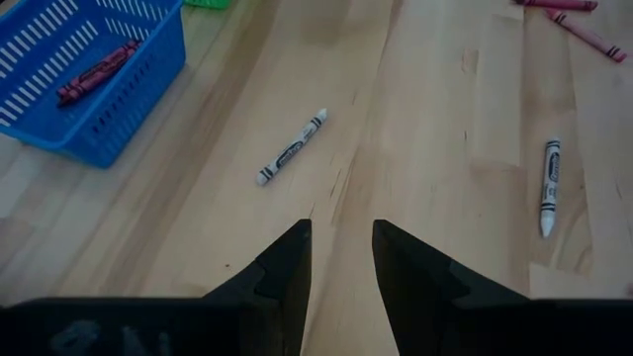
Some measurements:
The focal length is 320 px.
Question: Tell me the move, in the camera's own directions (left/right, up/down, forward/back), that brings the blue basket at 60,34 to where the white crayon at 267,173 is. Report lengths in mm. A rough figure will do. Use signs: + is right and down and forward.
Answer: [+181, +119, -27]

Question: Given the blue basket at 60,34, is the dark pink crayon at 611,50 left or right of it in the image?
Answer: right

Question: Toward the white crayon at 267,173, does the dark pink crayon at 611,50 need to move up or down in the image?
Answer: down

